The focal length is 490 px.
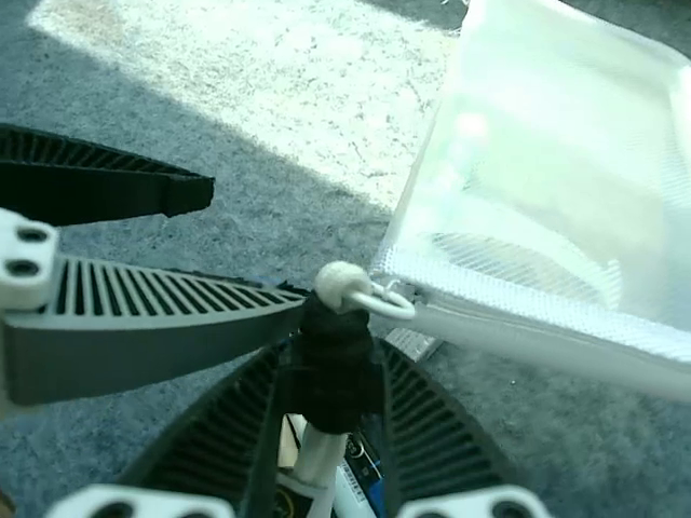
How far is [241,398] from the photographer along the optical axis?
98 mm

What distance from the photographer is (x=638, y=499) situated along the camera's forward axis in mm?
176

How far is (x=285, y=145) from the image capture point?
270mm

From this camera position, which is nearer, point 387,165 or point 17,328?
point 17,328

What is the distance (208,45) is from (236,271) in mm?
174

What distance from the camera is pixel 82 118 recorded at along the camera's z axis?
29.1cm

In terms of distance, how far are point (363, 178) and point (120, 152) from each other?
0.422 feet

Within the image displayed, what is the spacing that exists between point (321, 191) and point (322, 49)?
0.113m

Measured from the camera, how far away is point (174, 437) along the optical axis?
8.6 centimetres

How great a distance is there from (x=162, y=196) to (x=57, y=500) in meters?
0.132

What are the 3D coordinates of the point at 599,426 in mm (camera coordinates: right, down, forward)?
(93, 65, 188)

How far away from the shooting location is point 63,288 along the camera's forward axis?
0.099 meters

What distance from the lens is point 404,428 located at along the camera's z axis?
93 millimetres

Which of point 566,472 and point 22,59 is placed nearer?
point 566,472

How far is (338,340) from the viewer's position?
0.360 ft

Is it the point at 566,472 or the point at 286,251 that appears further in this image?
the point at 286,251

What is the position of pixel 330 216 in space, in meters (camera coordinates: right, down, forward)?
(-0.014, -0.022, 0.245)

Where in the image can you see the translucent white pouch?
(551, 162)
